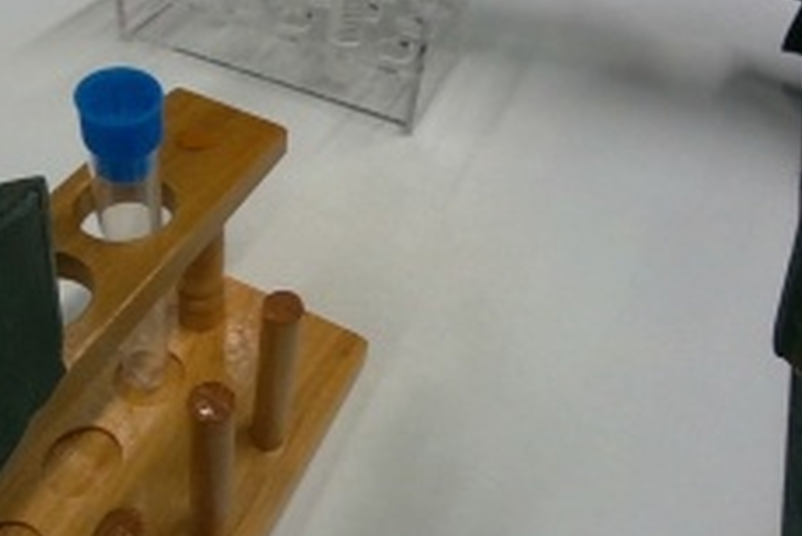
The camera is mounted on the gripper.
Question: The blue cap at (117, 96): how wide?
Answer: 1.4 cm

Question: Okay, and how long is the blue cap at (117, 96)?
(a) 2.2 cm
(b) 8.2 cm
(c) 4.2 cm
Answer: (a) 2.2 cm

